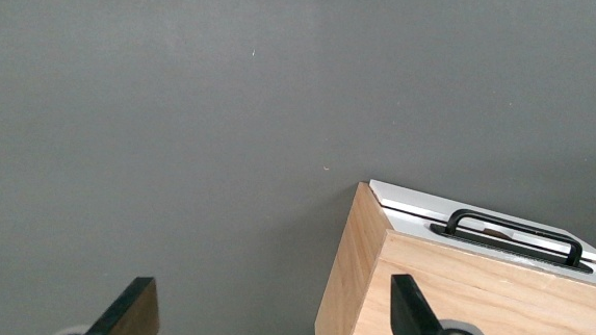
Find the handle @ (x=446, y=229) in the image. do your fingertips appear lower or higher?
lower

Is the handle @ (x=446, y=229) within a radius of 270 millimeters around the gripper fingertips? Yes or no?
no

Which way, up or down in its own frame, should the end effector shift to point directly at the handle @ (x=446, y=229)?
down

